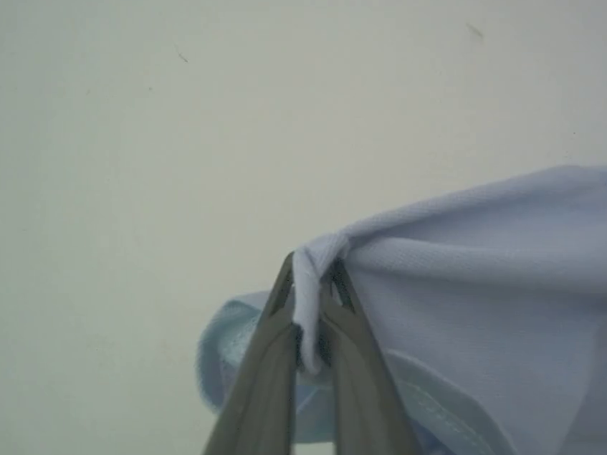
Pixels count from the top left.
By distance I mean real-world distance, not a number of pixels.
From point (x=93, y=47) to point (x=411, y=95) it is 252 mm.
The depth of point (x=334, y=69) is 242 mm.
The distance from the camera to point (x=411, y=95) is 237 mm.
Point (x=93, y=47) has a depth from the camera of 280 mm.
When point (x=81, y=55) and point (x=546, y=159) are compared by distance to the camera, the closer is point (x=546, y=159).
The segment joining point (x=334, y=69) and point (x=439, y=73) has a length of 72 mm.
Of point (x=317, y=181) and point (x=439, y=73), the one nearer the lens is point (x=439, y=73).
